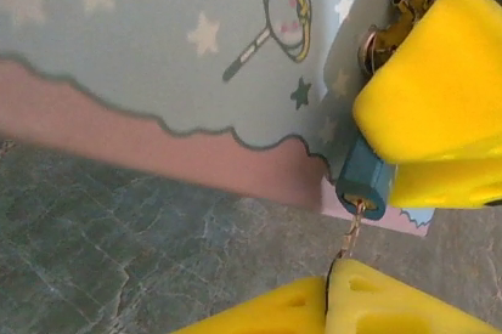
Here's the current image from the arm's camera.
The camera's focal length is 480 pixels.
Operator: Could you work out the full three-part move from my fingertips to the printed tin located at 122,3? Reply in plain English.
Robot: For the tool tip to get to the printed tin located at 122,3, move it 0.026 m left, 0.058 m up and 0.009 m back.
